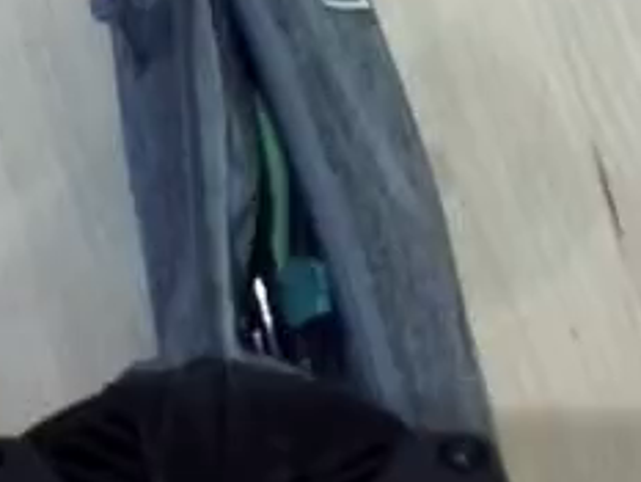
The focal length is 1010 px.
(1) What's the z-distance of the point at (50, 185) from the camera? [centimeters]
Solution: It's about 32.0cm away.
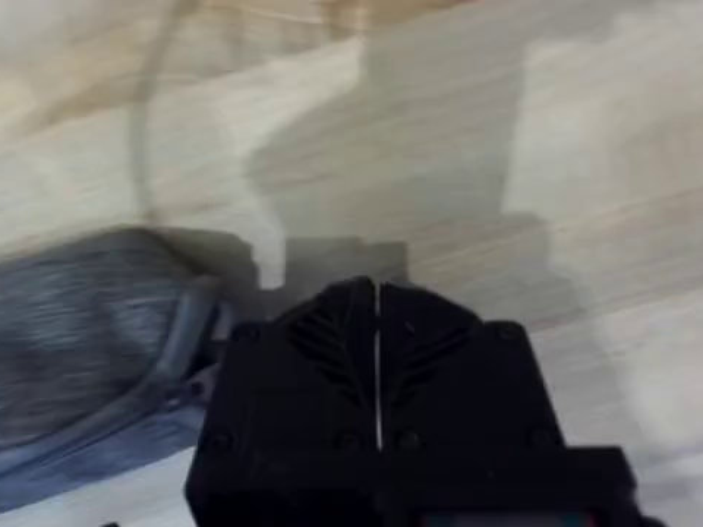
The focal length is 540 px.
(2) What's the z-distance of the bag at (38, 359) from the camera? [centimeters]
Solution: It's about 18.9cm away.
